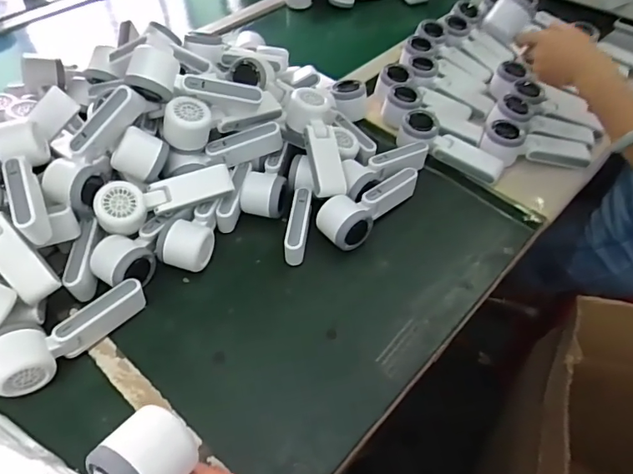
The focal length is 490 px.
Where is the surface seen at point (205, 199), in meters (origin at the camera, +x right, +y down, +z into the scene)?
(-0.141, -0.048, 0.615)

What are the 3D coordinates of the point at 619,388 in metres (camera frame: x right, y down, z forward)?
(0.636, 0.318, 1.020)

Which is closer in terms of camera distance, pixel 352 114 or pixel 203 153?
pixel 203 153

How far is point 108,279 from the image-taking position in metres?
0.569

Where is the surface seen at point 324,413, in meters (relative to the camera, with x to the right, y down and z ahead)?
(0.008, 0.186, 0.511)

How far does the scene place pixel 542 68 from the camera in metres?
0.686

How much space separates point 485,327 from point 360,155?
28.12 inches

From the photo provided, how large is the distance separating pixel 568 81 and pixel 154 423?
0.652m

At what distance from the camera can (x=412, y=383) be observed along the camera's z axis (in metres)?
0.530

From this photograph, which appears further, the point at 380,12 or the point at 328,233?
the point at 380,12

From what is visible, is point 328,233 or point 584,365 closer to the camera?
point 328,233

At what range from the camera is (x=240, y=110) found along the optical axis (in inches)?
25.97

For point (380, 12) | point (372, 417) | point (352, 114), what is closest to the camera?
point (372, 417)

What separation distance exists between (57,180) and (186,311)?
0.725 ft

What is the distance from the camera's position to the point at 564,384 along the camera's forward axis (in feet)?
2.211

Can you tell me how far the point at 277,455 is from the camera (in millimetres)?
480

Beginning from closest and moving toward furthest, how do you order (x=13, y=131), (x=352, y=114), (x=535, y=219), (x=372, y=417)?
(x=372, y=417), (x=13, y=131), (x=535, y=219), (x=352, y=114)

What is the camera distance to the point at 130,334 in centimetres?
56.2

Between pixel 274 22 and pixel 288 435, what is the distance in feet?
3.072

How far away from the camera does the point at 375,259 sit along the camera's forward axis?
65.7cm

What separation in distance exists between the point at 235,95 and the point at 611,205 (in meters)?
0.678

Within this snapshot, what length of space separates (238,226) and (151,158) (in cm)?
14.6

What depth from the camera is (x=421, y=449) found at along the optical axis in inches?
46.20
